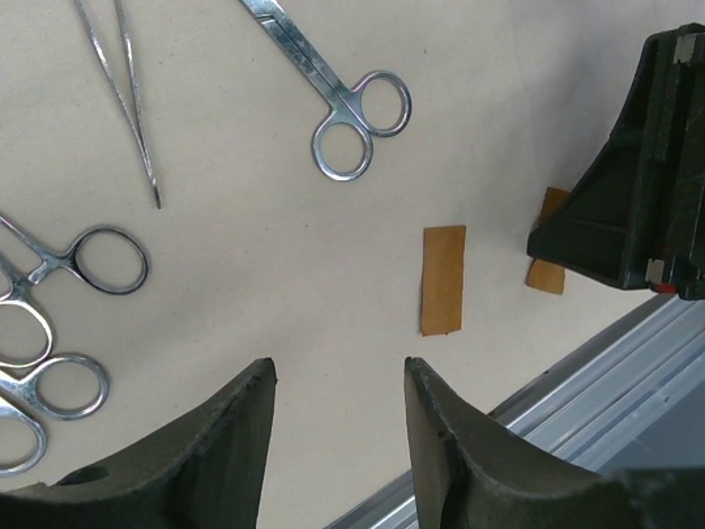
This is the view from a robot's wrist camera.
**Question:** How far does the camera sit from point (503, 76)? Answer in cm. No need to be exact.
**Answer:** 24 cm

**Question:** How far does the camera sit from point (178, 178)? Answer in cm. No need to be exact.
**Answer:** 20 cm

**Question:** How far does the camera sit from point (65, 0)? Answer in cm. No need to be exact.
**Answer:** 17 cm

**Question:** How far does the camera sit from point (120, 101)? Answer in cm. No need to be exact.
**Answer:** 18 cm

